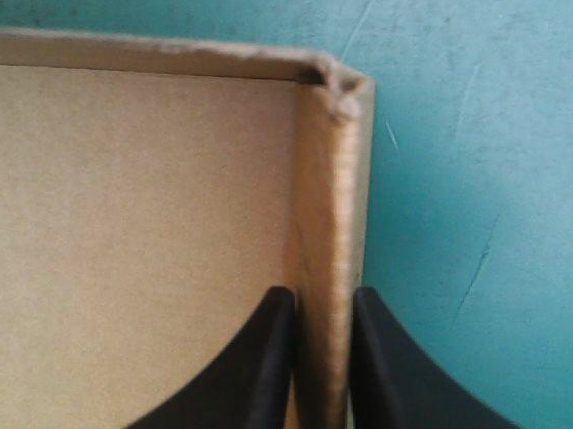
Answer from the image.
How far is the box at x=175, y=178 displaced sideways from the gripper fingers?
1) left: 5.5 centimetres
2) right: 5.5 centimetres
1
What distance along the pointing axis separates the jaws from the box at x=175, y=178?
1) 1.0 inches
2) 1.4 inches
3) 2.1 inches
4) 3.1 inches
4
